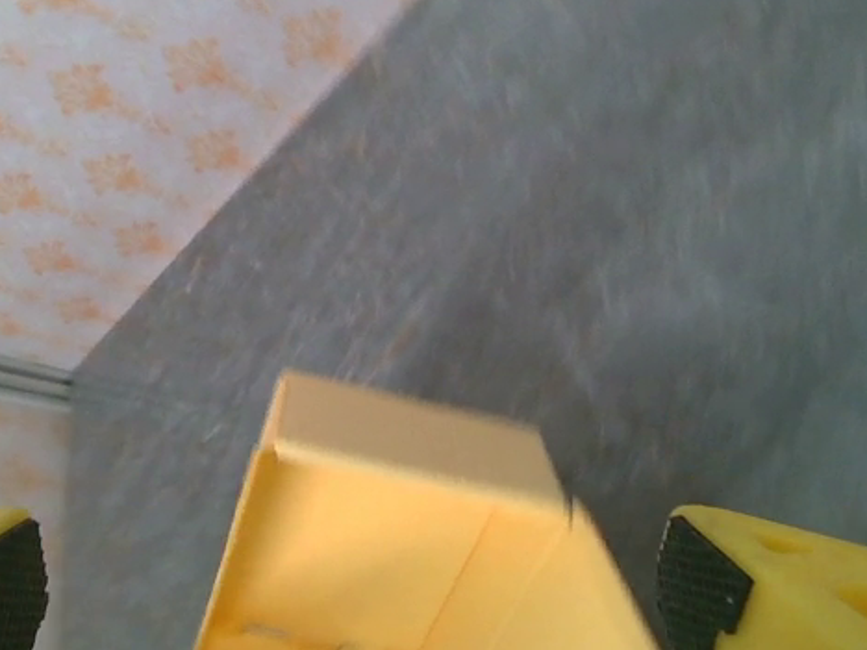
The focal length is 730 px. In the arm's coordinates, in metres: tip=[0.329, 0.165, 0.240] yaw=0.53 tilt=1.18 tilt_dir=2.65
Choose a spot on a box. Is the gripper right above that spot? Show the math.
Box: at (410, 563)
Where the gripper would land: right of the picture
Offset right in the picture ≈ -0.157 m
Offset up in the picture ≈ 0.012 m
Picture right, in the arm's axes = (cos(yaw), sin(yaw)) = (cos(0.53), sin(0.53)) = (0.863, 0.506)
Picture up, in the arm's axes = (-sin(yaw), cos(yaw)) = (-0.506, 0.863)
Move = offset right × picture right + offset up × picture up = -0.157 × (0.863, 0.506) + 0.012 × (-0.506, 0.863) = (-0.142, -0.069) m
Target = tip + move = (0.329, 0.165) + (-0.142, -0.069) = (0.187, 0.096) m
Length of the move = √((-0.142)² + (-0.069)²) = 0.158 m
Lined up (within 0.02 m)? 0.158 ≥ 0.02, so no
